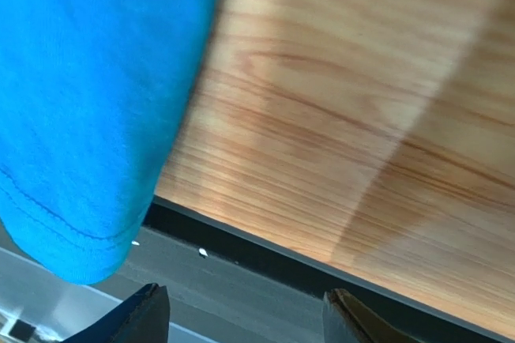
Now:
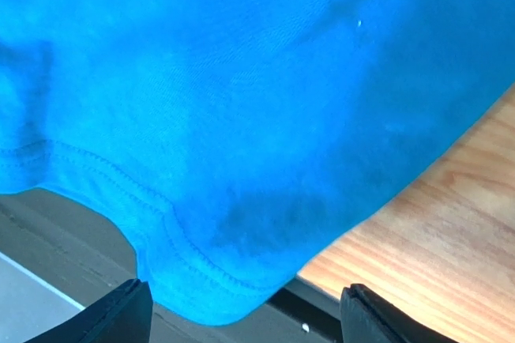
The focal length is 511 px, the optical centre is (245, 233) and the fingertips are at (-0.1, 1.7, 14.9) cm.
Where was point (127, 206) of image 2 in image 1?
out of view
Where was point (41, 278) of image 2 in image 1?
out of view
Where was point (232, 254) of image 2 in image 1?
[63, 199]
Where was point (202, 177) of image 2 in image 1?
out of view
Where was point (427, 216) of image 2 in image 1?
[248, 114]
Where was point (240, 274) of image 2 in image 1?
[79, 223]
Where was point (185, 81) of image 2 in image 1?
out of view
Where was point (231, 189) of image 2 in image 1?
[26, 123]
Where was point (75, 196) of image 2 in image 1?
out of view
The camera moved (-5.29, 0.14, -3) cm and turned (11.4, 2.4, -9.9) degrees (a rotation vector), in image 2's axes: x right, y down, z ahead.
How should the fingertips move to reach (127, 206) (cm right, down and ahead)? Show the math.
Match in image 1: out of view, so can't triangulate
Estimated depth ≈ 19.0 cm
Right of the camera = (x − centre x) × depth ÷ focal length = (127 − 245) × 19.0 ÷ 511 = -4.4 cm
Down from the camera = (y − centre y) × depth ÷ focal length = (206 − 233) × 19.0 ÷ 511 = -1.0 cm
From the fingertips = (right, down, depth) − fingertips = (-4.4, -1.0, 19.0) − (-0.1, 1.7, 14.9) = (-4.3, -2.7, 4.1) cm
Between the fingers? no
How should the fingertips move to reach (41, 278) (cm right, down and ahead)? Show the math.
Match in image 1: out of view, so can't triangulate
Estimated depth ≈ 33.7 cm
Right of the camera = (x − centre x) × depth ÷ focal length = (41 − 245) × 33.7 ÷ 511 = -13.5 cm
Down from the camera = (y − centre y) × depth ÷ focal length = (278 − 233) × 33.7 ÷ 511 = 3.0 cm
From the fingertips = (right, down, depth) − fingertips = (-13.5, 3.0, 33.7) − (-0.1, 1.7, 14.9) = (-13.4, 1.3, 18.8) cm
Between the fingers? no
